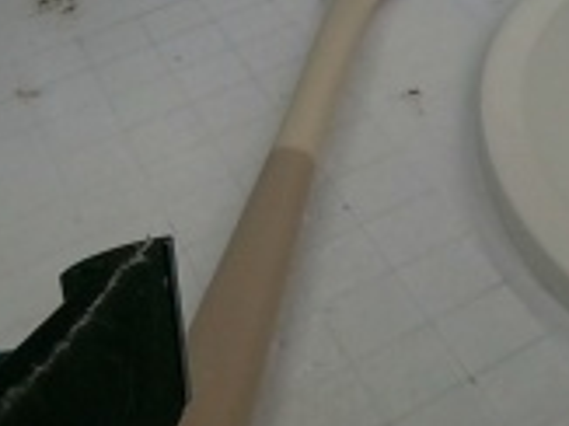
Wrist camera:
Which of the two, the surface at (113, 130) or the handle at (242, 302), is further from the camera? surface at (113, 130)
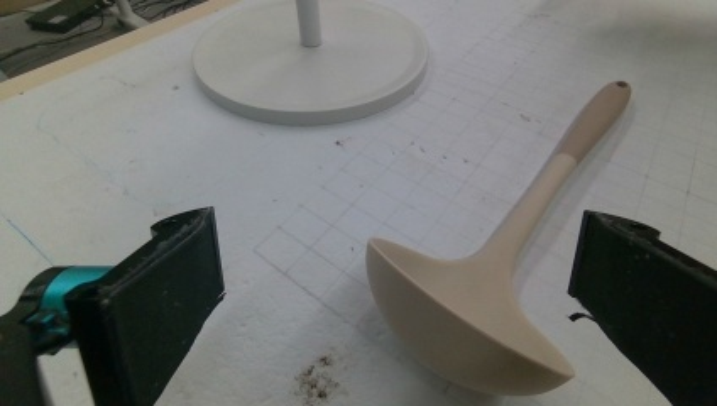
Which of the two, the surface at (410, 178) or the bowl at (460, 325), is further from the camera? surface at (410, 178)
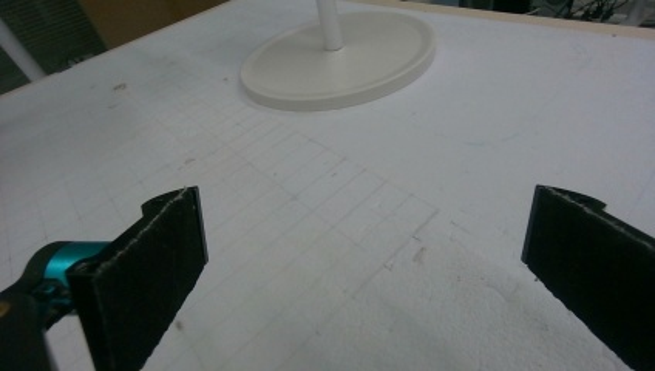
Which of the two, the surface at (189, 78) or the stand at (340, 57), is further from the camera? surface at (189, 78)
